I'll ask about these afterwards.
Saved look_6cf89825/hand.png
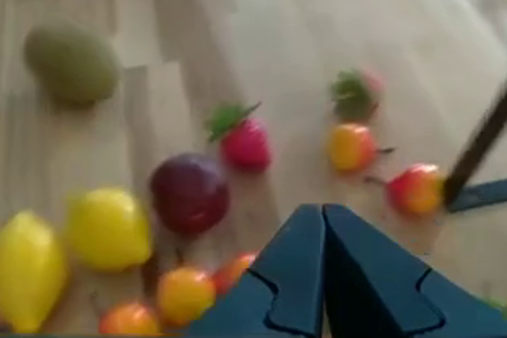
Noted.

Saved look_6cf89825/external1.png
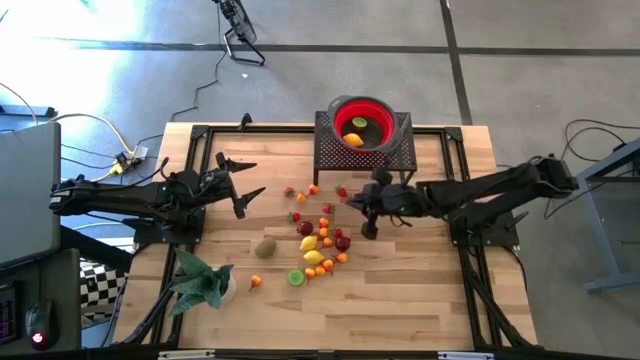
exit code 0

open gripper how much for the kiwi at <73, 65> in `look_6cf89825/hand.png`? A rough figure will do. About 0.05 m.
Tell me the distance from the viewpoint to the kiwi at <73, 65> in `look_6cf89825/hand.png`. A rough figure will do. That's 0.35 m.
